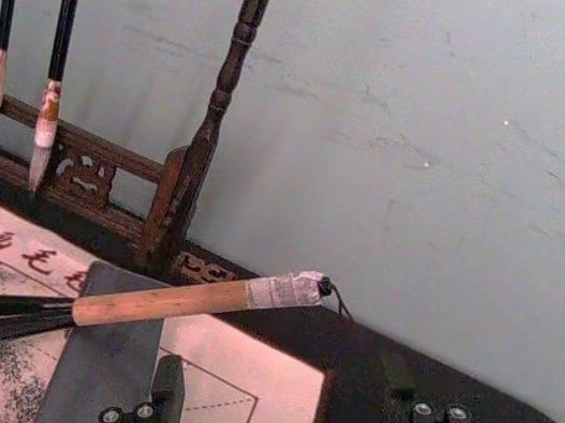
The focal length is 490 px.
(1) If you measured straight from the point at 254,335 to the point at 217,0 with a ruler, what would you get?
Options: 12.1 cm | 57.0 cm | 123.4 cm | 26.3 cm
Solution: 26.3 cm
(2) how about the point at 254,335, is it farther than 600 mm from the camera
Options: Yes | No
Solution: No
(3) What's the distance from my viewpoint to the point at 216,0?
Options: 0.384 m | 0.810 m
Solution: 0.384 m
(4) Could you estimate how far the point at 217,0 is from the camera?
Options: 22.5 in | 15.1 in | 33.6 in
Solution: 15.1 in
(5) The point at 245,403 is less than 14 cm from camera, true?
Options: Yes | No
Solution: No
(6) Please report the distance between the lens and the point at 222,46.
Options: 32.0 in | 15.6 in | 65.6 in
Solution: 15.6 in
